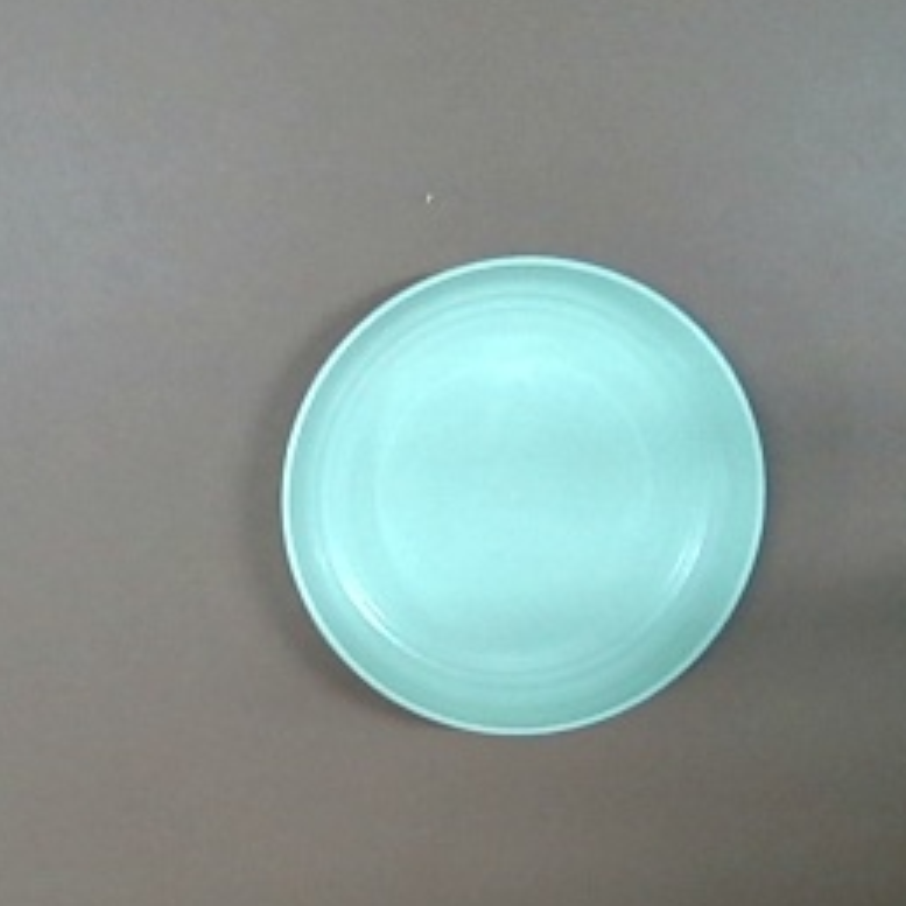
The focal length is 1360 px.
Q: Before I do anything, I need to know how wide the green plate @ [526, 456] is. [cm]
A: 18.3 centimeters.
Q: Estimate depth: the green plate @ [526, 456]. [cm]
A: 53.4 centimeters.
